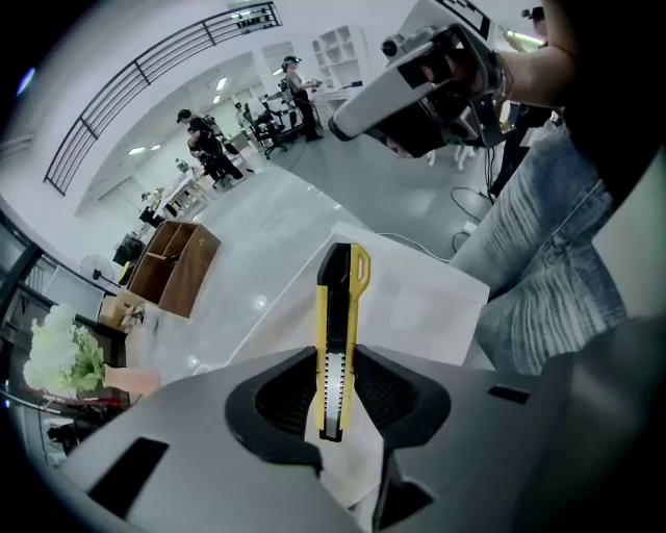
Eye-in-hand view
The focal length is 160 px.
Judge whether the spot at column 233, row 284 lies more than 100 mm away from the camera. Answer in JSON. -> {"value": true}
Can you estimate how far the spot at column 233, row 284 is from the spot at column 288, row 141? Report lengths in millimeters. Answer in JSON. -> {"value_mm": 3673}
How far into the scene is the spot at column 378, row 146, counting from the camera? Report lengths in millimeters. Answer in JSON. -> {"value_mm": 1762}
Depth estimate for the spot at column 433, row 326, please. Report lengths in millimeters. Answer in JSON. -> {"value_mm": 140}
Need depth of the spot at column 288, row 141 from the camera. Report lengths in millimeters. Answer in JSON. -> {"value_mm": 2665}
